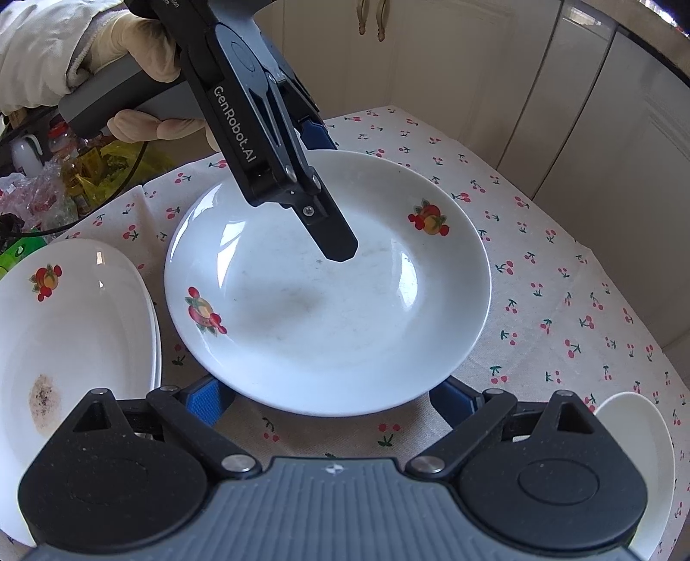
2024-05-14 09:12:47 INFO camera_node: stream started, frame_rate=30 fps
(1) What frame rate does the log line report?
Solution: 30 fps
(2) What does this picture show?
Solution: A gripper holds a white plate with fruit decorations over a patterned cloth, while a gloved hand holds another black gripper above it and more white dishes sit on either side.
(3) What's the z-distance of the fruit-print plate seen at column 328, row 281 from the camera (cm)?
Solution: Roughly 17.4 centimeters.
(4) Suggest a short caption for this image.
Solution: Grippers handling a decorated white plate
(5) Need depth of the surface at column 450, row 235 from the camera. Give it in cm.
Solution: Depth: 17.2 centimeters.
(6) nearer the camera? the surface at column 288, row 148 or the surface at column 515, row 392
Solution: The surface at column 288, row 148 is the nearer one.
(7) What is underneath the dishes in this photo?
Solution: A light cloth with a small red cherry pattern is under the dishes.
(8) Camera-to-surface at column 243, row 288 range (cm)?
Solution: 16.3 centimeters or so.
